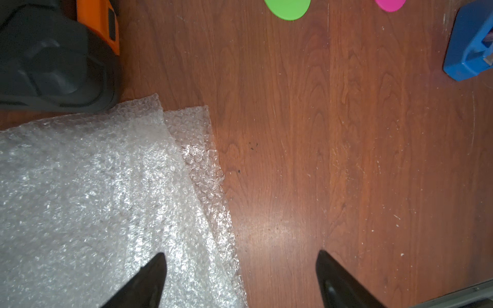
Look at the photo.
Looking at the gripper, is the black tool case at pixel (48, 59) off to its left or its right?
[A] right [B] left
[B]
What distance along the pointing axis separates the jaws from the black tool case at pixel (48, 59)?
[A] 1.4 inches [B] 0.7 inches [C] 2.7 inches [D] 5.1 inches
[C]
